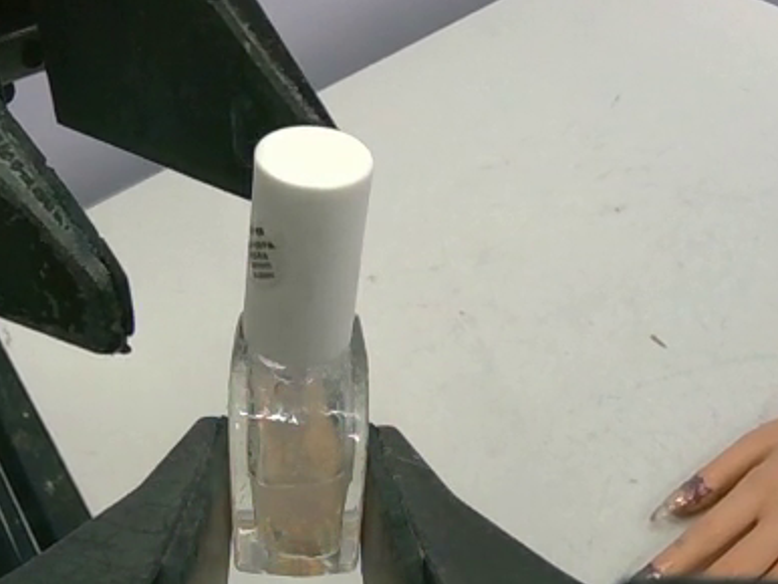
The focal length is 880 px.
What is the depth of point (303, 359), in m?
0.12
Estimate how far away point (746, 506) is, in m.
0.43
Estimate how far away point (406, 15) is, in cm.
86.0
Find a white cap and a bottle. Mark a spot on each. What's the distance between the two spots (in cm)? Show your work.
White cap: at (311, 158), depth ≈ 10.8 cm
Bottle: at (299, 355), depth ≈ 12.0 cm
Gap across the image ≈ 2.5 cm
Depth gap = 12.0 − 10.8 = 1.2 cm
Straight-line distance = √(gap across the image² + depth gap²) = √(2.5² + 1.2²) = 2.8 cm
